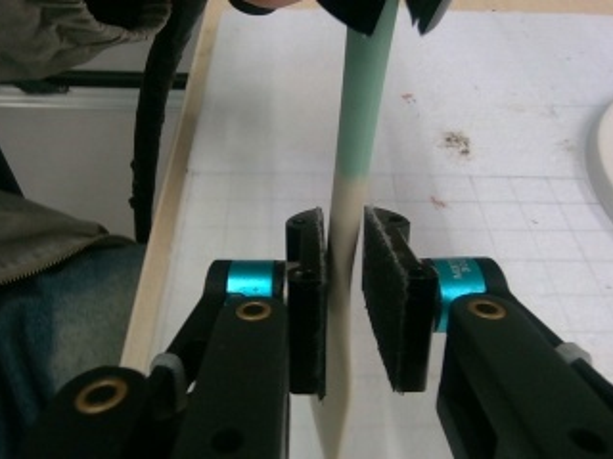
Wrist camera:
The segment joining the spot at 332,115 and the cream handle seen at 340,220 has a length of 19.0 centimeters.
Weighing the spot at 87,73 against the cream handle seen at 340,220 for camera distance, the nearer is the cream handle seen at 340,220.
Between the spot at 332,115 and the spot at 577,222, the one closer to the camera is the spot at 577,222.
Along the camera's viewing axis, the spot at 397,322 is 8.3 centimeters out.
